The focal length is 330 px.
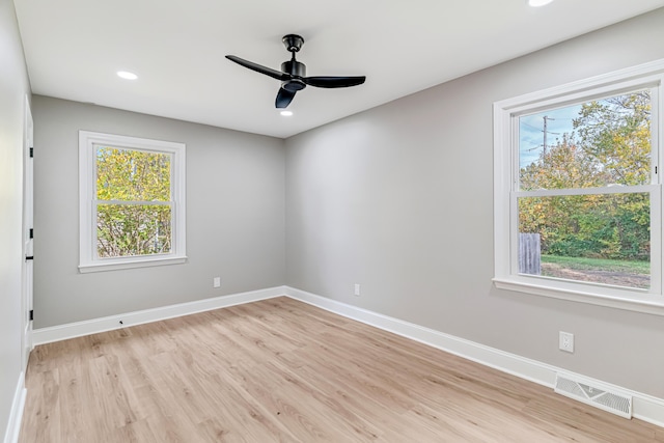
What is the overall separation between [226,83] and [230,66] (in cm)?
37

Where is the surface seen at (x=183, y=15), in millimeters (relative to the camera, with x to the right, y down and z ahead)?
(-941, -1305, 2066)

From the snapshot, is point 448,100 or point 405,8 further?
point 448,100

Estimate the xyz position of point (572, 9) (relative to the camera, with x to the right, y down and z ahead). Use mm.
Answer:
(1483, -1307, 2020)

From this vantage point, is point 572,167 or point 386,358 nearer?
point 572,167

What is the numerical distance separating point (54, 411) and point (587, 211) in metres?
3.95

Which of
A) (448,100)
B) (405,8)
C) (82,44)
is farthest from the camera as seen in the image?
(448,100)

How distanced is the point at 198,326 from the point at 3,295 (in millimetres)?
2397

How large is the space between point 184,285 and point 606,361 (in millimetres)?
4334

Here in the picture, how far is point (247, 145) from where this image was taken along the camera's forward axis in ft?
16.0

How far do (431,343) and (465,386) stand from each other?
0.75 metres

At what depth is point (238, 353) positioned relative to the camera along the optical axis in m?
3.10

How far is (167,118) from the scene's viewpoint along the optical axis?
416cm

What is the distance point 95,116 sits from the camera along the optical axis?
12.0 feet

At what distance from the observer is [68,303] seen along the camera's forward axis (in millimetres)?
3502

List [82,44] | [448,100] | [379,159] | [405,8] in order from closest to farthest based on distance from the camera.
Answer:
[405,8] → [82,44] → [448,100] → [379,159]

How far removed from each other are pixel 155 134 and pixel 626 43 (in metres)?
4.55

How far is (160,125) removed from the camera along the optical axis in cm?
410

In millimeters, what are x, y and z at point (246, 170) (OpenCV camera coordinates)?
(-1273, -756, 4863)

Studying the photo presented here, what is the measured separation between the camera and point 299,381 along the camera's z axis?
8.48ft

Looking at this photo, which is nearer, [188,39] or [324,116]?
[188,39]

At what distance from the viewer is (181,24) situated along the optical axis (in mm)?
2162

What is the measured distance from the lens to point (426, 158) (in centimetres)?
327
